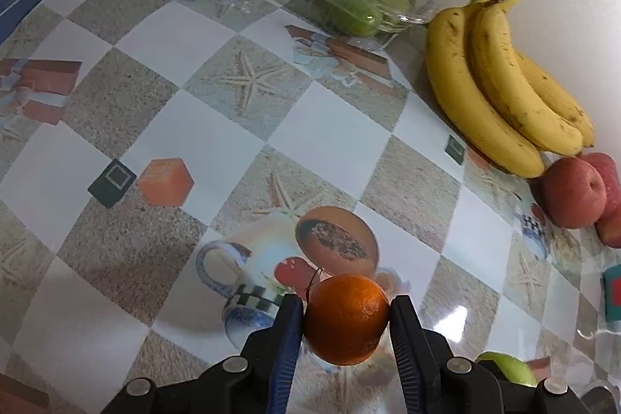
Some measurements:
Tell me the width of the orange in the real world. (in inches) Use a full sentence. From the image, the width of the orange is estimated at 1.2 inches.
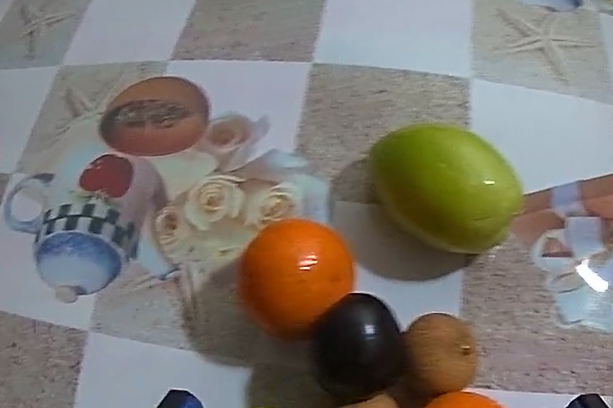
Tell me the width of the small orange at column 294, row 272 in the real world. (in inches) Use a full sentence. From the image, the width of the small orange at column 294, row 272 is estimated at 1.4 inches.
